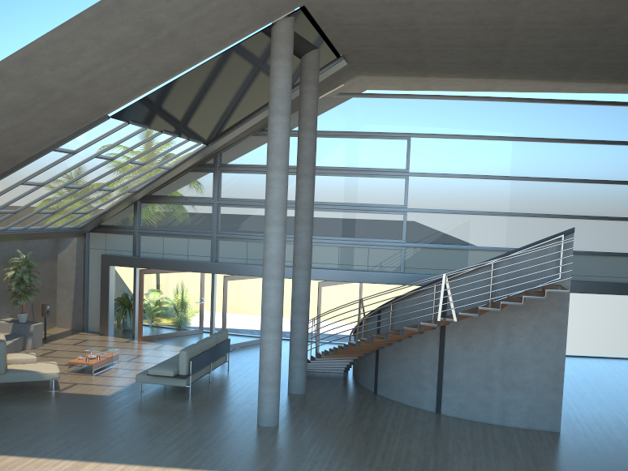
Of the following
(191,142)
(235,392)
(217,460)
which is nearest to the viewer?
(217,460)

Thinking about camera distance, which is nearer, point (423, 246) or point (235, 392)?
point (235, 392)

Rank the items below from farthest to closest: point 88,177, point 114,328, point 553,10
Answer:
point 114,328 > point 88,177 > point 553,10

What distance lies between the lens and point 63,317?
21.0m

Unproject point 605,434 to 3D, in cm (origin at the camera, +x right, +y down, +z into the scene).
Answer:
(516, 353, 1259)

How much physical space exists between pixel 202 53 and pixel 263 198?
7.12 m

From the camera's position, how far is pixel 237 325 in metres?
19.0

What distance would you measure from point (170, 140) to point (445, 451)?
8717 mm

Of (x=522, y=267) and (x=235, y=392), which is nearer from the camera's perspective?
(x=522, y=267)

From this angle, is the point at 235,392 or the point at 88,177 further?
the point at 88,177

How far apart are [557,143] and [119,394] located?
11.8 m

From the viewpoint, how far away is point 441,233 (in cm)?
1806

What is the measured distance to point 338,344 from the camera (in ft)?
62.1

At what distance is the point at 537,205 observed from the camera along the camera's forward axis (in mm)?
17939

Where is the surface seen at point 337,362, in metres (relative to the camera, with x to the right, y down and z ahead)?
(0.51, 2.80, 15.71)

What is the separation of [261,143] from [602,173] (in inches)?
338

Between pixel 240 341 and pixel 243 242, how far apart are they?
2662 millimetres

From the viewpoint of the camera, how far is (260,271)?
18.5 m

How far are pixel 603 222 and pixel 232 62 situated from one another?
10406mm

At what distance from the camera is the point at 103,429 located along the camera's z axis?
1177cm

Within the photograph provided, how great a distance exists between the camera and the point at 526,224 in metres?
18.0

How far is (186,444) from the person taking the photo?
1117 cm

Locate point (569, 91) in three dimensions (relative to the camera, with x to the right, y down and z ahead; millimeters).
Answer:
(6637, -3750, 18862)
